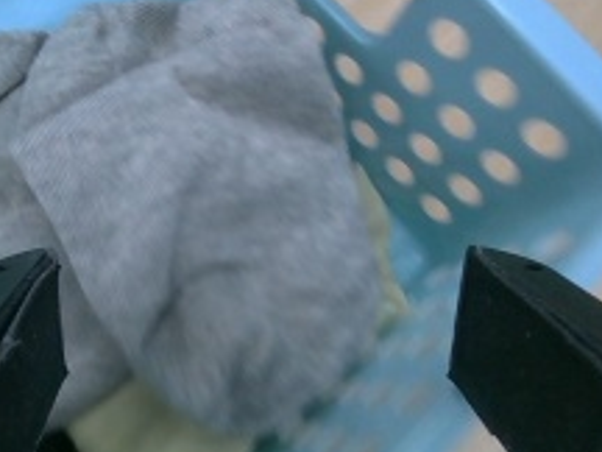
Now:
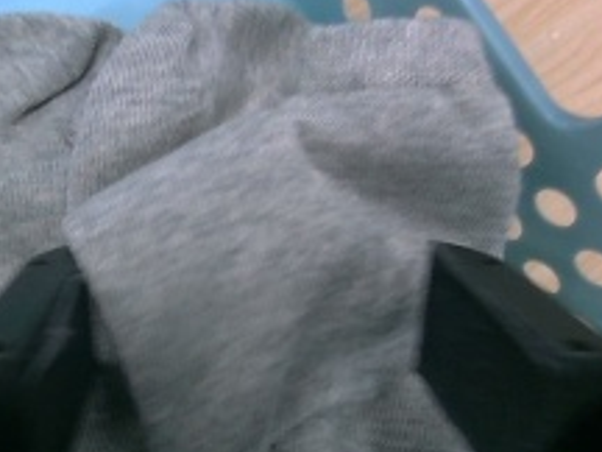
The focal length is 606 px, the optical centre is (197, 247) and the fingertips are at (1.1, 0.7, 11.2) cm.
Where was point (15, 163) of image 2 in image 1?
out of view
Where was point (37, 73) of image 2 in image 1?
out of view
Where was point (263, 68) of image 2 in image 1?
[165, 47]
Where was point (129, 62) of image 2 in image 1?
[55, 49]
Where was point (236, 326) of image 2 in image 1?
[134, 198]
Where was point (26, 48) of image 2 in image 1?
out of view
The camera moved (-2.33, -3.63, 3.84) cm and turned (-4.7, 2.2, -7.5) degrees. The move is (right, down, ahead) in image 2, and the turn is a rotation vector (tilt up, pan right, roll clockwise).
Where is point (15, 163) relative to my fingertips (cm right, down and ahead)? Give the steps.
In image 1: out of view, so can't triangulate
Depth by eye: about 12.2 cm
Right of the camera = (x - centre x) * depth / focal length = (15 - 197) * 12.2 / 606 = -3.7 cm
Down from the camera = (y - centre y) * depth / focal length = (163 - 247) * 12.2 / 606 = -1.7 cm
Offset = (right, down, depth) - fingertips = (-3.7, -1.7, 12.2) - (1.1, 0.7, 11.2) = (-4.8, -2.4, 1.0) cm
Is that point where the fingertips would close? no
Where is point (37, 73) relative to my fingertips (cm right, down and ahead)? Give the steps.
In image 1: out of view, so can't triangulate
Depth by eye: about 13.7 cm
Right of the camera = (x - centre x) * depth / focal length = (37 - 197) * 13.7 / 606 = -3.6 cm
Down from the camera = (y - centre y) * depth / focal length = (73 - 247) * 13.7 / 606 = -3.9 cm
Offset = (right, down, depth) - fingertips = (-3.6, -3.9, 13.7) - (1.1, 0.7, 11.2) = (-4.7, -4.6, 2.5) cm
Is that point where the fingertips would close? no
